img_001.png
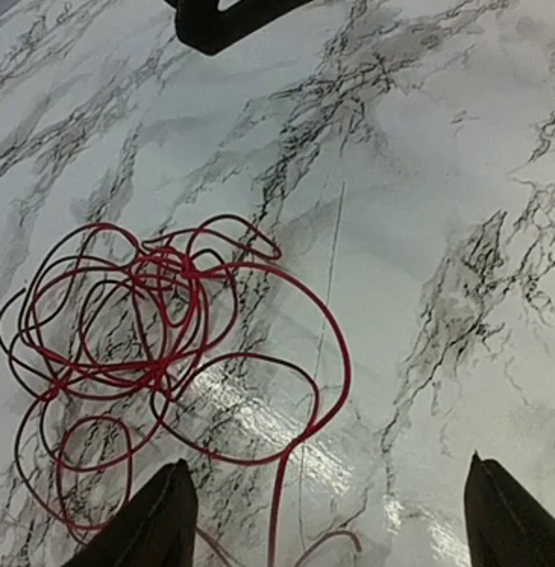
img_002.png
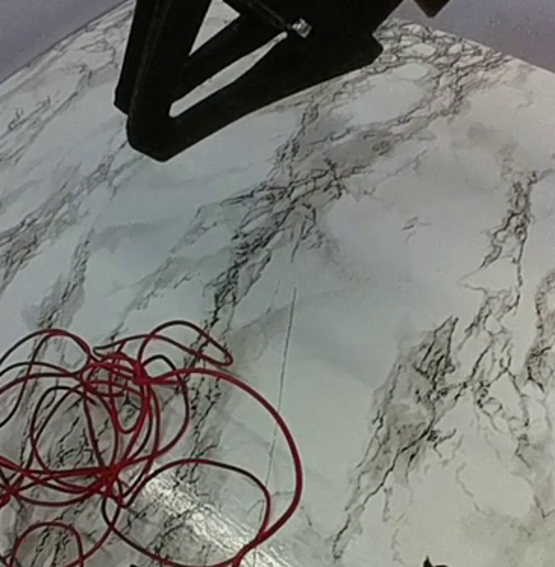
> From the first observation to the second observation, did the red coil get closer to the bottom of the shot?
yes
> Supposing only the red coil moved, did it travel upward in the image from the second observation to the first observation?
yes
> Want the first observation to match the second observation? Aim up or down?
up
